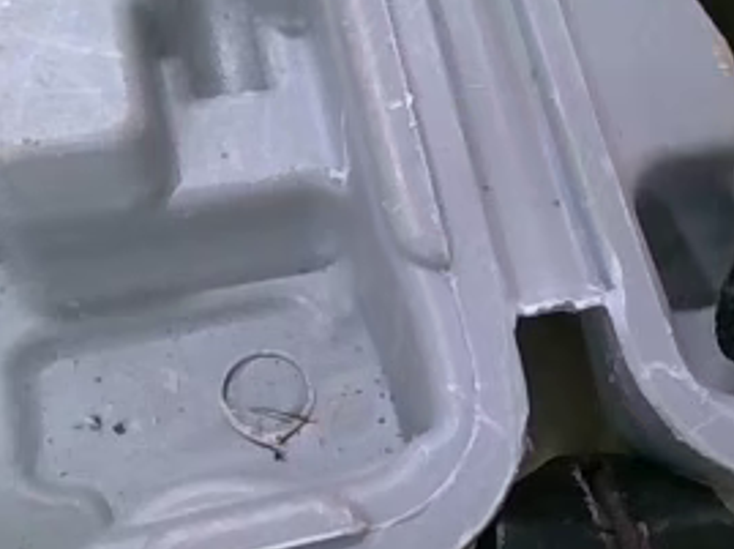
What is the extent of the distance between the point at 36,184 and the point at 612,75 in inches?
1.94

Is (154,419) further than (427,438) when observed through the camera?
Yes

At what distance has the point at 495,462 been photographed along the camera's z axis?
7.4cm

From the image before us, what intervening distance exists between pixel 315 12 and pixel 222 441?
1.55 inches

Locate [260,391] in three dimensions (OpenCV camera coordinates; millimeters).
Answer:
(-10, 11, 101)

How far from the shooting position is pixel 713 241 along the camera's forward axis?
95 millimetres

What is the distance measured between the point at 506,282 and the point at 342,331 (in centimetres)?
2.5

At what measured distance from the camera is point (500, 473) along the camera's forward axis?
0.241 feet

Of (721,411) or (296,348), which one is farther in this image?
(296,348)

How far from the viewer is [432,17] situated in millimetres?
94

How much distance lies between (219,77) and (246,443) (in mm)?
34

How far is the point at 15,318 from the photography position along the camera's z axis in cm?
10.5

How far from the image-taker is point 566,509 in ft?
0.247

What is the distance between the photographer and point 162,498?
0.078 m

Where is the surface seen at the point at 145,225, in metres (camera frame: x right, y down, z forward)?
(-0.019, -0.004, 0.099)

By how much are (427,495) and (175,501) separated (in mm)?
18

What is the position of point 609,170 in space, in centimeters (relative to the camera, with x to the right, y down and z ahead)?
(2.0, -0.8, 8.6)

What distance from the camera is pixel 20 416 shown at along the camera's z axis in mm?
101

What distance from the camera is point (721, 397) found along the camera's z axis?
7.7 centimetres

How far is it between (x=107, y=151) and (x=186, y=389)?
23 millimetres
